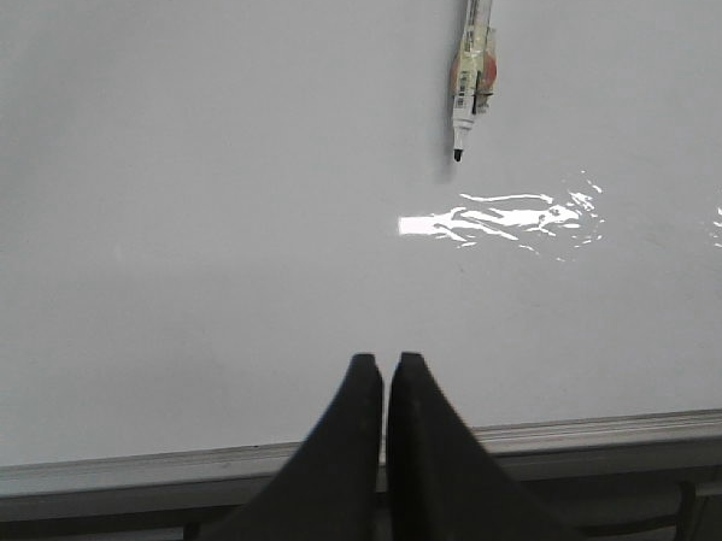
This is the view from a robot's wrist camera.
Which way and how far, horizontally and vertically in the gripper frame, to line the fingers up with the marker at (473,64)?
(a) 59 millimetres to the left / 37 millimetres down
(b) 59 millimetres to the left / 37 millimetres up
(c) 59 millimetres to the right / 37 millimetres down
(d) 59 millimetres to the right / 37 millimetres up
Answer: (d) 59 millimetres to the right / 37 millimetres up
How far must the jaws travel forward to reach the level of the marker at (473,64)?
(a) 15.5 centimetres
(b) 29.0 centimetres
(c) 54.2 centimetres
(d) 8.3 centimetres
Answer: (b) 29.0 centimetres
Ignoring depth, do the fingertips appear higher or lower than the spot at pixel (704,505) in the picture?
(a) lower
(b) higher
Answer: (b) higher
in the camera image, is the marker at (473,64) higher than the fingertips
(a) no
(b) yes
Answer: (b) yes
